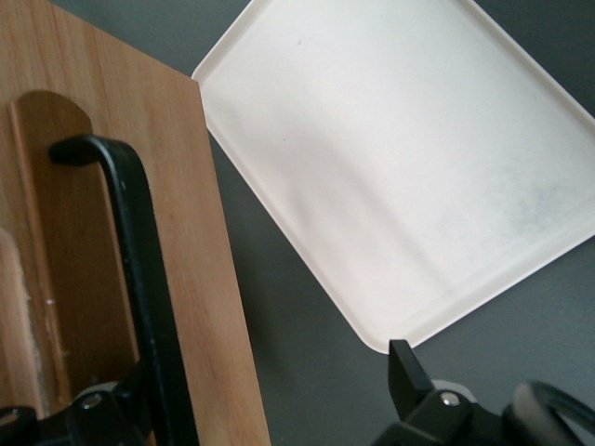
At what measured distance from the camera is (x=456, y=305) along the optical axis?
0.331 m

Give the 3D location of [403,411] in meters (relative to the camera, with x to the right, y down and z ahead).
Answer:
(0.033, 0.060, 0.114)

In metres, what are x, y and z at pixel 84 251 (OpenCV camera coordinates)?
(-0.085, 0.011, 0.138)

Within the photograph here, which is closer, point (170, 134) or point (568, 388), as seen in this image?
point (170, 134)

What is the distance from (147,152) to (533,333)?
33.7 cm

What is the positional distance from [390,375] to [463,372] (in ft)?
0.816

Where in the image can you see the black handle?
(139,280)

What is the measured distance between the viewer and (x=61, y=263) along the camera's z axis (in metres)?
0.130

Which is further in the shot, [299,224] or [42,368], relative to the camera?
[299,224]

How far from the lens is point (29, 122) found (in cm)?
13.2

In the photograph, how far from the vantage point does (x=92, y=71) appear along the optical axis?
6.48 inches

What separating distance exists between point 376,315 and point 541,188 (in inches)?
7.35

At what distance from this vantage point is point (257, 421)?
0.202 m

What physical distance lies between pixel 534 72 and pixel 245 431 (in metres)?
0.343

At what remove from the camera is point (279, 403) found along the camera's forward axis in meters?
0.412

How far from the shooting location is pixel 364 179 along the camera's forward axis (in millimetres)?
358

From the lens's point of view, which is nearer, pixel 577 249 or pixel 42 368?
pixel 42 368

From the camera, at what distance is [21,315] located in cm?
11.9
